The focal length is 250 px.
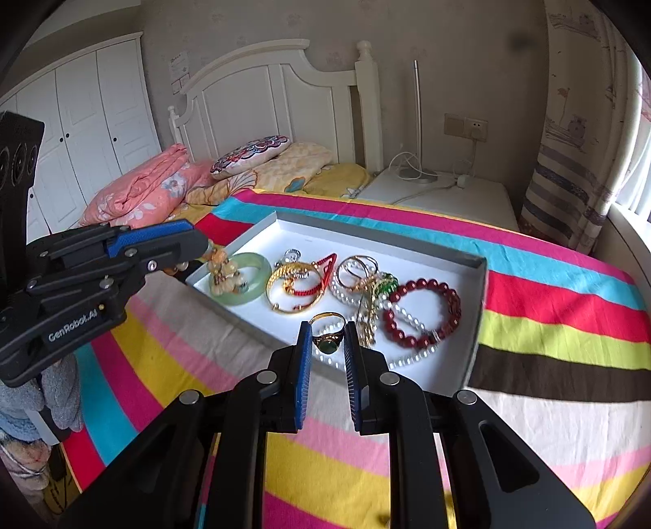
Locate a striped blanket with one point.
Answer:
[549,293]

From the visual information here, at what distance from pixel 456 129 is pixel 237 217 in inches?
34.43

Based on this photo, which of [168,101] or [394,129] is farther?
[168,101]

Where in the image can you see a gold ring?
[328, 336]

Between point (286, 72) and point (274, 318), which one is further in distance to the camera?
point (286, 72)

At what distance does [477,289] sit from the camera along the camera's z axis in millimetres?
214

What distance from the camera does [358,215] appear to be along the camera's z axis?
1.253 feet

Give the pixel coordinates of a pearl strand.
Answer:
[401, 315]

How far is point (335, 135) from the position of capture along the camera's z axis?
100.5cm

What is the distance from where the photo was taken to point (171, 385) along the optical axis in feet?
0.62

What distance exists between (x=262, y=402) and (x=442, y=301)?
20.7 cm

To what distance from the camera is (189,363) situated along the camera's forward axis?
0.684 ft

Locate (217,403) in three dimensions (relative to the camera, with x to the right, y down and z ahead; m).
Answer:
(-0.037, 0.045, 0.070)

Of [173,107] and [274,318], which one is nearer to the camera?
[274,318]

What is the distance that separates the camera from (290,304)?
0.831ft

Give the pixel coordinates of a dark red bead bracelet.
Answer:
(423, 311)

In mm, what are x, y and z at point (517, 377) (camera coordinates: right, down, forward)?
(161, 92, 152)

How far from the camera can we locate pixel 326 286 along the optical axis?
0.27 m

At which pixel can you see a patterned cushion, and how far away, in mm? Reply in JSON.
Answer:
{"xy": [250, 156], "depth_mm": 882}

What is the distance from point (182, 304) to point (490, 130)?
42.50 inches

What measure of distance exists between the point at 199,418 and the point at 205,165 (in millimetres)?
1423

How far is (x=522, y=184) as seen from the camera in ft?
2.45

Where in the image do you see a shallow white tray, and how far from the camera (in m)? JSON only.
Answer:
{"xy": [474, 326], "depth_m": 0.179}
